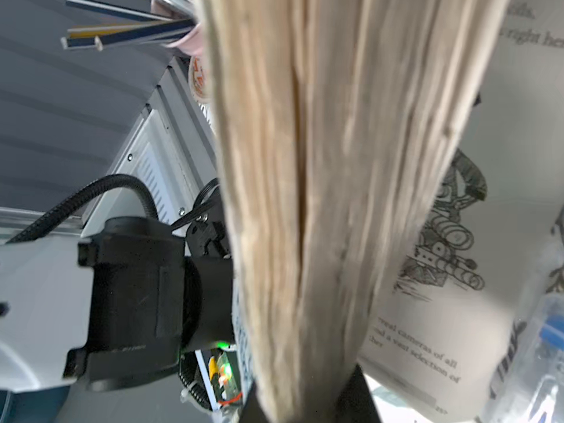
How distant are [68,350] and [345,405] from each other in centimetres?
16.6

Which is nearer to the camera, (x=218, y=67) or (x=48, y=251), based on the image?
(x=218, y=67)

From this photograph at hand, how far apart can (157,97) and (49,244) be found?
34.6cm

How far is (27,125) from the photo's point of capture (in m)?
0.478

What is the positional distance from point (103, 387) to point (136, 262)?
0.058 m

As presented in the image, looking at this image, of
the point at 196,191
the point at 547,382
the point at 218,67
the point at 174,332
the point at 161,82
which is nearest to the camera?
the point at 218,67

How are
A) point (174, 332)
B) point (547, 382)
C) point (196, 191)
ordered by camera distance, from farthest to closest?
point (196, 191)
point (174, 332)
point (547, 382)

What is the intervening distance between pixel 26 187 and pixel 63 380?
1.397 feet

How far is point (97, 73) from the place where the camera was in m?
0.467

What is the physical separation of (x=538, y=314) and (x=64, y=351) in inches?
8.88

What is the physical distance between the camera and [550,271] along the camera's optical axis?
7.41 inches

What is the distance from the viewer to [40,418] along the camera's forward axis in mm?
527

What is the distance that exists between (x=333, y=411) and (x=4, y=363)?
16.3cm

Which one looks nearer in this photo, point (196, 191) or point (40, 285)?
point (40, 285)

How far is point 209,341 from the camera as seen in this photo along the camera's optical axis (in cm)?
29.0

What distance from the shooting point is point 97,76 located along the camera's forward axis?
47.0cm

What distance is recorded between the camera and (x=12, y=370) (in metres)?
0.182

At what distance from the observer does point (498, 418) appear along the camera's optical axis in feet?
0.655

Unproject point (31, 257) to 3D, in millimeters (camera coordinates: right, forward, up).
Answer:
(-112, 190, -18)

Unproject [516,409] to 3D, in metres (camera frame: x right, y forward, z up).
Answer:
(0.116, 0.195, -0.090)

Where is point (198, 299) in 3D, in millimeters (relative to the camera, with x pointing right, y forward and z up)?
(-54, 276, -53)

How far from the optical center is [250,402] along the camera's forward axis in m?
0.077
